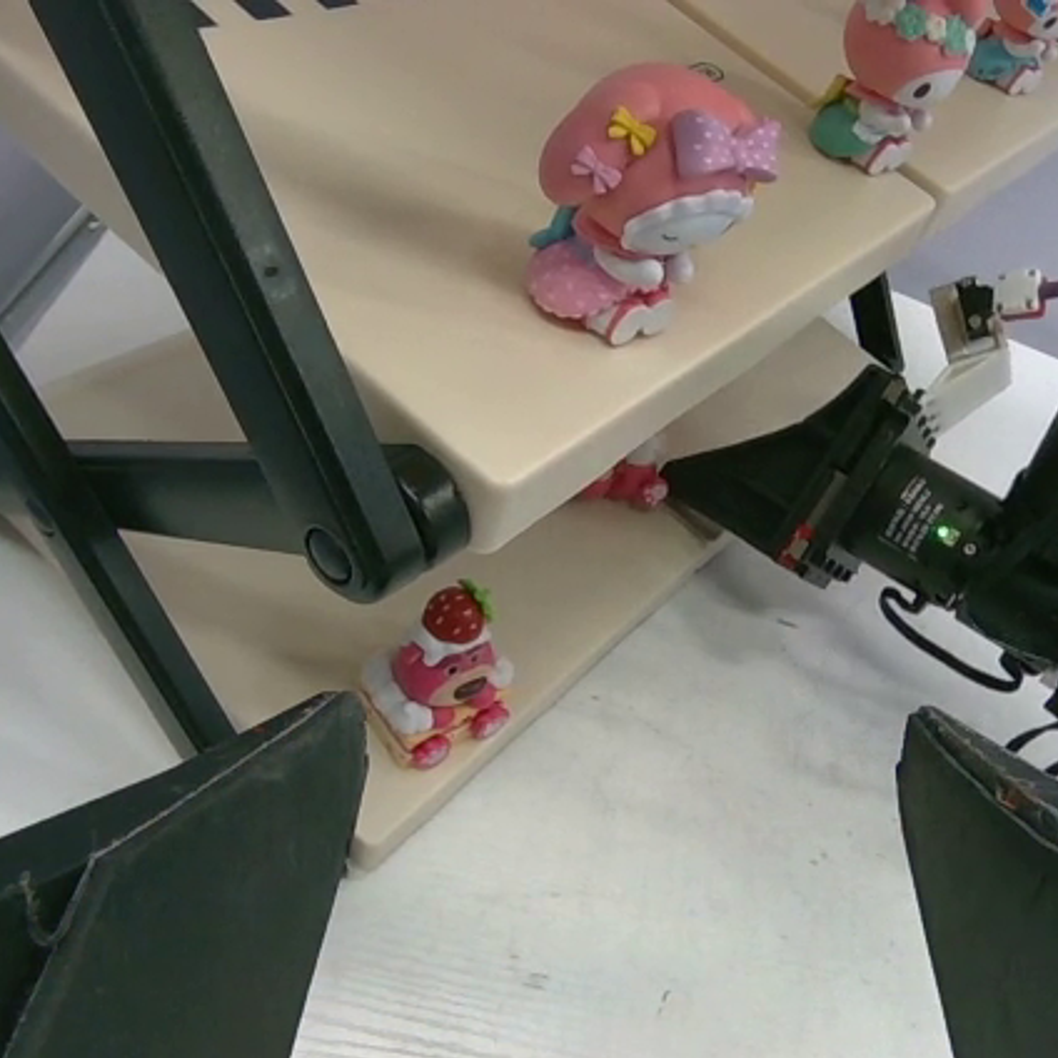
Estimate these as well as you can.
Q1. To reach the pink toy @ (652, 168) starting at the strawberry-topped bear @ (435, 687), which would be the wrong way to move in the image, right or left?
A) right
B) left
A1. B

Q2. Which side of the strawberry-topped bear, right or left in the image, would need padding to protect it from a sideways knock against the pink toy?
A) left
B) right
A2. B

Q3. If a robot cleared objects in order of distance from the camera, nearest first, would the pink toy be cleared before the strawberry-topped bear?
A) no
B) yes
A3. B

